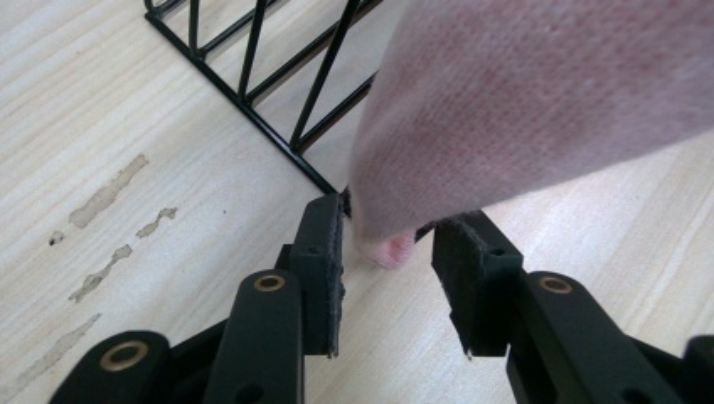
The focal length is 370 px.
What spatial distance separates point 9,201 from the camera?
0.492 feet

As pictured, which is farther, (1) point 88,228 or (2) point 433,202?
(1) point 88,228

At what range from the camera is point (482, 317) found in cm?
7.8

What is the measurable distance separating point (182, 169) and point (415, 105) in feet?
0.418

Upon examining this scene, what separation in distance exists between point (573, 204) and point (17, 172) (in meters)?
0.246

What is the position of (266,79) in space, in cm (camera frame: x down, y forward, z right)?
(-5.7, 16.9, -4.2)

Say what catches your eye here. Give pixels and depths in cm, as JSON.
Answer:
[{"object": "wooden table", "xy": [108, 83], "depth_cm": 16.5}, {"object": "pink knit cloth", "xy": [539, 108], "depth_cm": 5.2}]

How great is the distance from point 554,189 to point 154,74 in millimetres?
195

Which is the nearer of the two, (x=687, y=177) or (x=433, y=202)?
(x=433, y=202)

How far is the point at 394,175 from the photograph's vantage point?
79mm

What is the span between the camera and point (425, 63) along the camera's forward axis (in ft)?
0.206

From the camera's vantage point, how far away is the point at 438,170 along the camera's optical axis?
6.9 centimetres

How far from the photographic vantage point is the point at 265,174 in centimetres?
16.1

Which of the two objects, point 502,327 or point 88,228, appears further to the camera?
point 88,228

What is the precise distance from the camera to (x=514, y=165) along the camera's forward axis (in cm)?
6.1

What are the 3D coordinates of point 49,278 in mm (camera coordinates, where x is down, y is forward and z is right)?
(30, 145, -123)

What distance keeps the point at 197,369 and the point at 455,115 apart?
6.3 centimetres

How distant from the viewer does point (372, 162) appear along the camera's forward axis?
82 mm
